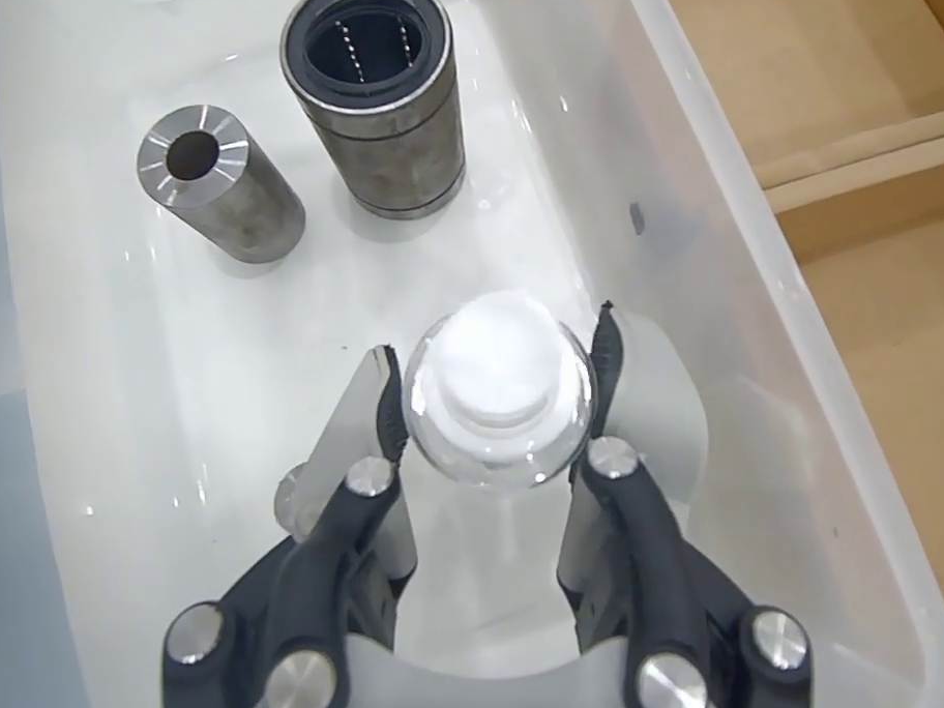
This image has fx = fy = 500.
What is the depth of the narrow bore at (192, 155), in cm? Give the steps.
Physical size: about 1.6 cm
Edge pixels: (166, 155), (218, 155)
Size in the image = 218 - 166 = 52 px
Depth = focal length * physical size / size in the image = 500 * 1.6 / 52 = 15.4 cm
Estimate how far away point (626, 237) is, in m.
0.168
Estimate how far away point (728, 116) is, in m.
0.216
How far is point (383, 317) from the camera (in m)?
0.203
